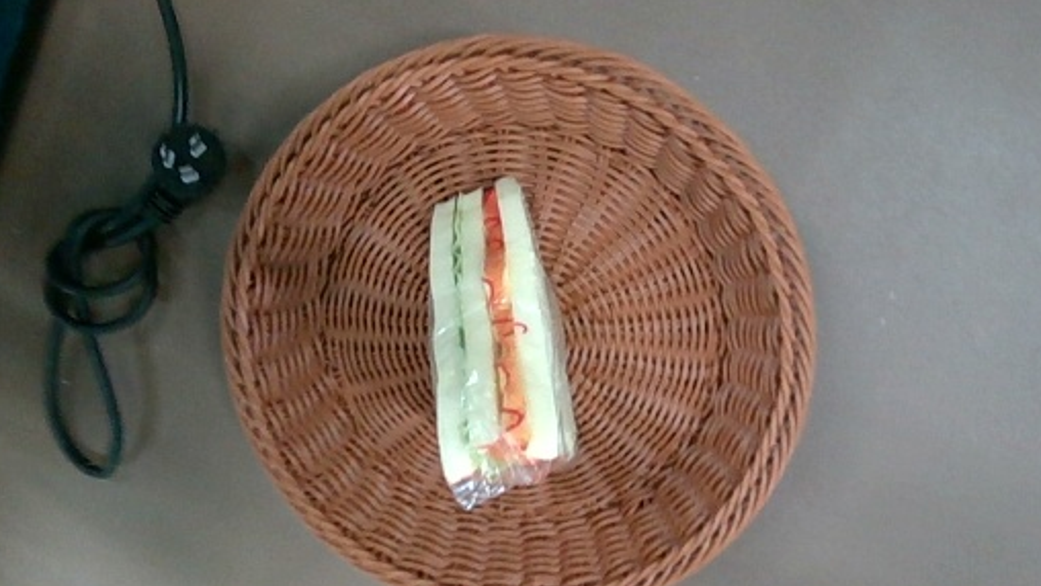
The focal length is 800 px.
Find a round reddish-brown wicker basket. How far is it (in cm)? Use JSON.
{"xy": [697, 509], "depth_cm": 41.1}
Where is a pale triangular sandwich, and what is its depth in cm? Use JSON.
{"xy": [501, 345], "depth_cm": 34.8}
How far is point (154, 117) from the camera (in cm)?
43.5
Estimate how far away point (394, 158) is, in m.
0.412
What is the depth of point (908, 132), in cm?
39.5
